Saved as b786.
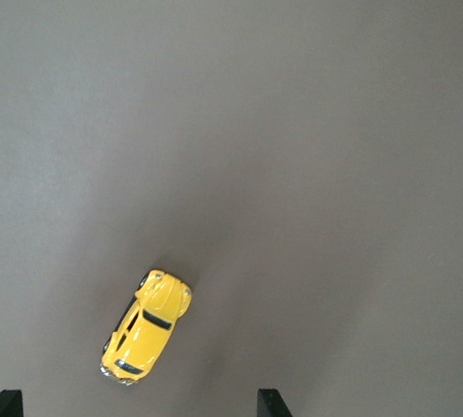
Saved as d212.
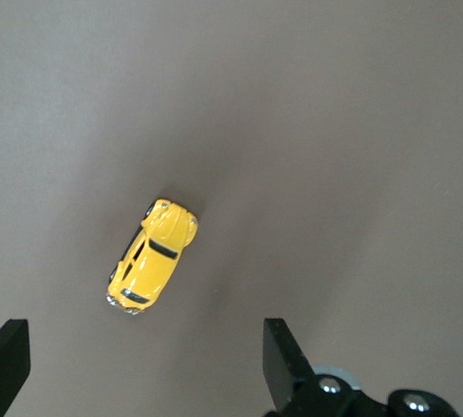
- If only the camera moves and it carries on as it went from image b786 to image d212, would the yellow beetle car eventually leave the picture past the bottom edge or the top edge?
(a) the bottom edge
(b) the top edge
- b
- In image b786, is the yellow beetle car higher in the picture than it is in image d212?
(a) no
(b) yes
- a
